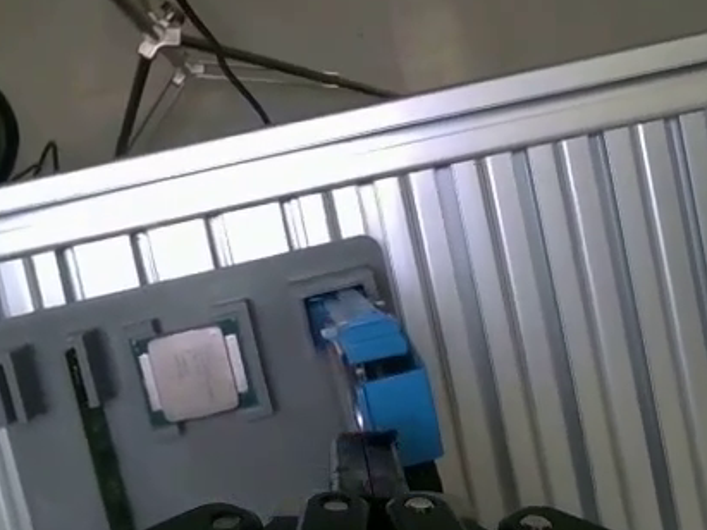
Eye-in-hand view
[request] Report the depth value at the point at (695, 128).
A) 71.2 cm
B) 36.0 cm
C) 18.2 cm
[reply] B
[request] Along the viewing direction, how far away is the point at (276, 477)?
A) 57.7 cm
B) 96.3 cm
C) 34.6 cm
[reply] C
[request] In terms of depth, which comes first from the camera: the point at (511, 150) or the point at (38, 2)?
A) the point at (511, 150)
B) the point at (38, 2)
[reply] A
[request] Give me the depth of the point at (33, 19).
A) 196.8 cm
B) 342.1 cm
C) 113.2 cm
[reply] C
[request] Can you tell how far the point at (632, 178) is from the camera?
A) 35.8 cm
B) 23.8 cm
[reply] A
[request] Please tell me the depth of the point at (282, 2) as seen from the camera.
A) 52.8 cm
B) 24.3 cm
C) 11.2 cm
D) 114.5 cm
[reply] D
